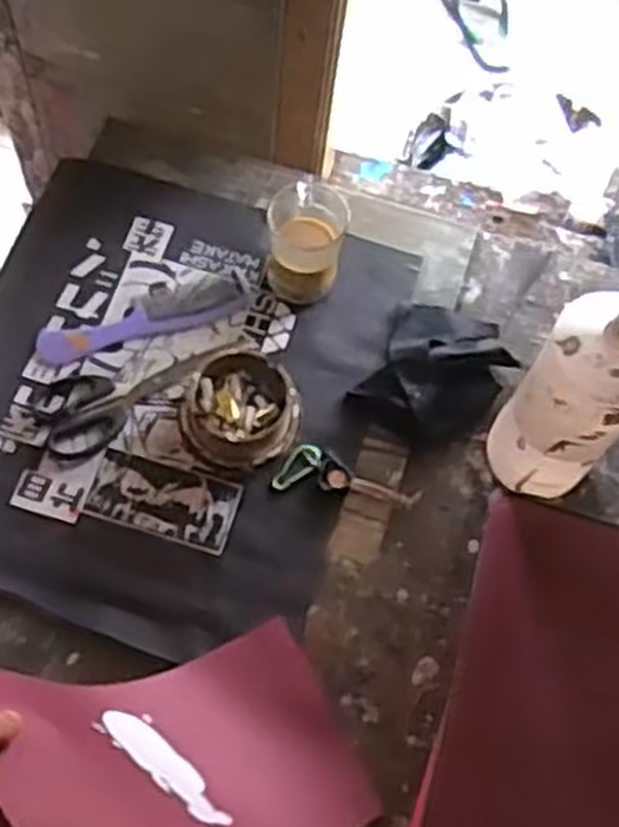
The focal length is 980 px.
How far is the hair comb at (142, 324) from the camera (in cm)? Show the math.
Edge pixels: (34, 349), (250, 287)
Real size ≈ 20.3 cm
Size in the image = √((250 - 34)² + (349 - 287)²) = 225 px
Depth = focal length · real size / size in the image = 980 · 20.3 / 225 = 88.4 cm
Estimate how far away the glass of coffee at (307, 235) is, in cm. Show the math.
Edge pixels: (316, 180), (287, 303)
Real size ≈ 11.2 cm
Size in the image = √((316 - 287)² + (303 - 180)²) = 126 px
Depth = focal length · real size / size in the image = 980 · 11.2 / 126 = 87.1 cm
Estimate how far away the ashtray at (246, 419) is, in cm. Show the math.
Edge pixels: (176, 411), (302, 411)
Real size ≈ 10.6 cm
Size in the image = 302 - 176 = 126 px
Depth = focal length · real size / size in the image = 980 · 10.6 / 126 = 82.4 cm
